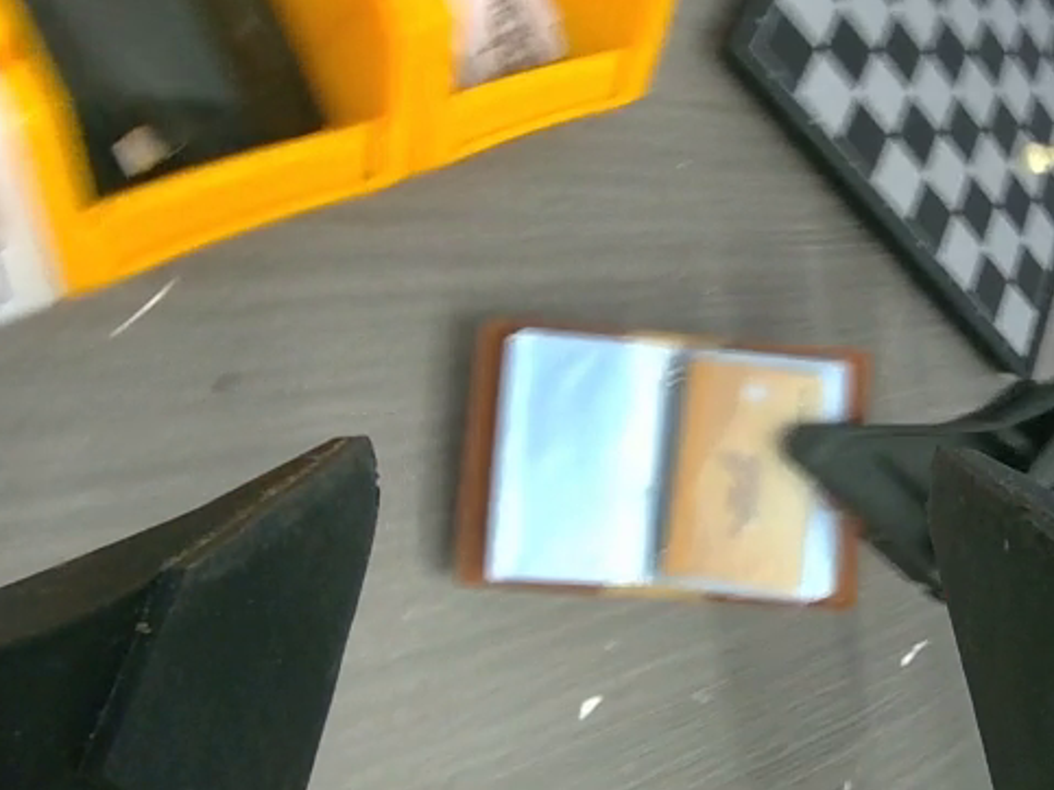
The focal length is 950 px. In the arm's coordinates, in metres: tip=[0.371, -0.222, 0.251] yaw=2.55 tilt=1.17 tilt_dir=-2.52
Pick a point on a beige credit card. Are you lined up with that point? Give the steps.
Beige credit card: pixel (738, 507)
Where the gripper would land if lowered straight down: (232, 486)
Offset right in the picture ≈ 0.163 m
Offset up in the picture ≈ -0.006 m
Picture right, in the arm's axes = (cos(yaw), sin(yaw)) = (cos(2.55), sin(2.55)) = (-0.830, 0.558)
Picture up, in the arm's axes = (-sin(yaw), cos(yaw)) = (-0.558, -0.830)
Move = offset right × picture right + offset up × picture up = 0.163 × (-0.830, 0.558) + (-0.006) × (-0.558, -0.830) = (-0.132, 0.096) m
Goal = tip + move = (0.371, -0.222) + (-0.132, 0.096) = (0.239, -0.126) m
Distance to move = √((-0.132)² + 0.096²) = 0.163 m
Lined up (within 0.02 m)? 0.163 ≥ 0.02, so no
